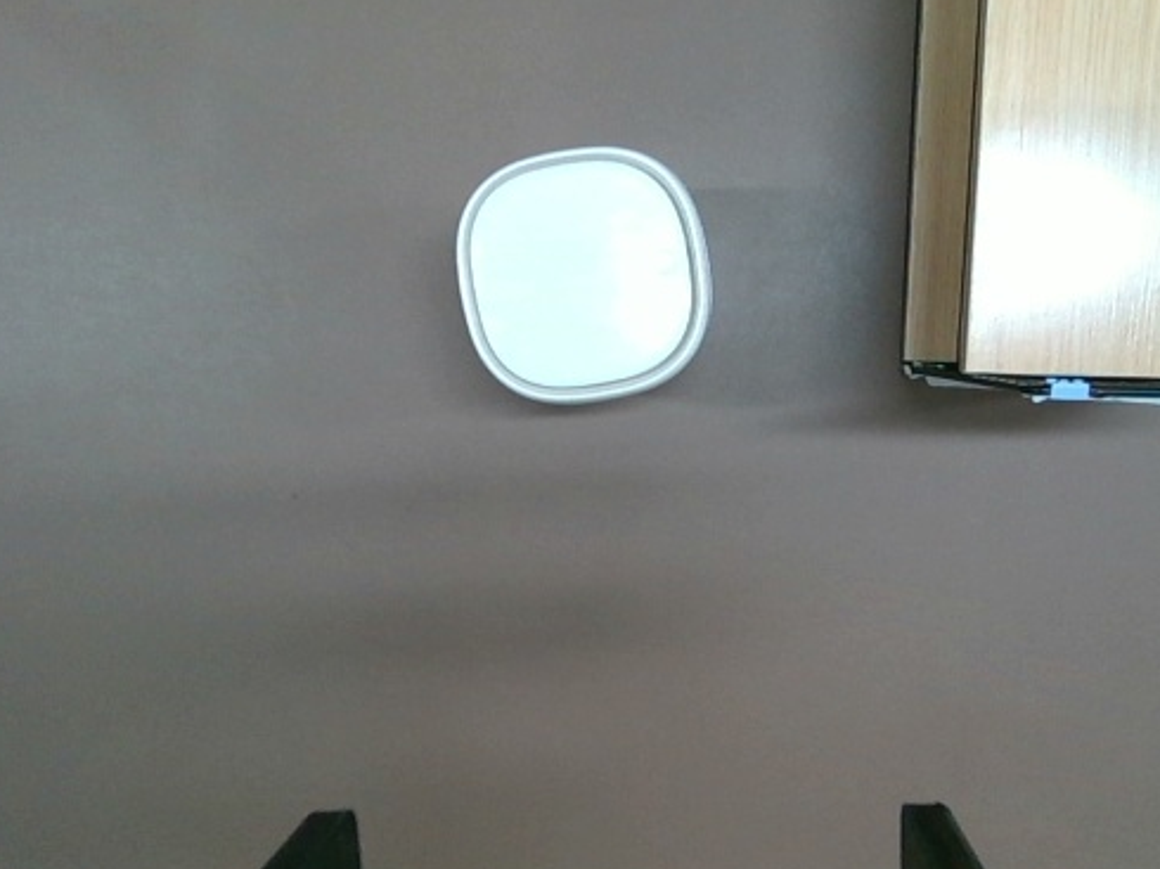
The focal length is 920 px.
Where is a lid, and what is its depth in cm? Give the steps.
Pixel: (583, 252)
Endpoints: (563, 152), (605, 399)
Size in the image = √((605 − 563)² + (399 − 152)²) = 251 px
Physical size ≈ 13.1 cm
Distance from the camera = focal length × physical size / size in the image = 920 × 13.1 / 251 = 48.0 cm
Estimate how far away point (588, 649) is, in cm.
65.6
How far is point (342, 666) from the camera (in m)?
0.661
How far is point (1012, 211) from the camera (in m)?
0.442
